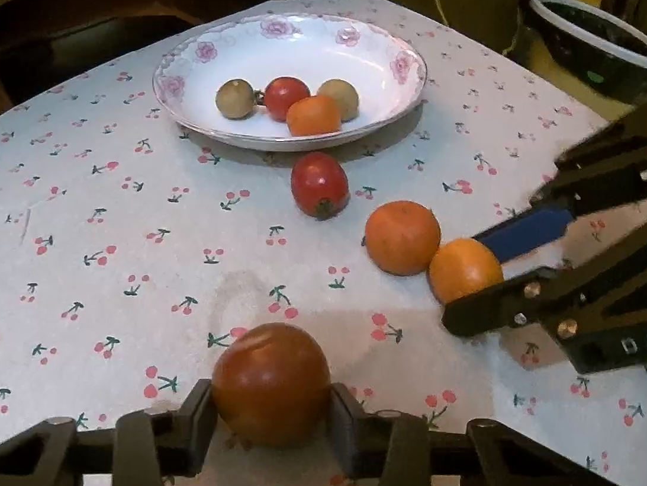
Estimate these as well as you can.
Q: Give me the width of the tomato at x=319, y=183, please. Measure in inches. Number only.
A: 1.1
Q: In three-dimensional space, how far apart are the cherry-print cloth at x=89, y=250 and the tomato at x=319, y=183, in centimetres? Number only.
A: 12.7
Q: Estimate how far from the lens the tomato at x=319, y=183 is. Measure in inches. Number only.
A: 8.4
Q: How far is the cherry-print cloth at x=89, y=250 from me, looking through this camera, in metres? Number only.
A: 0.224
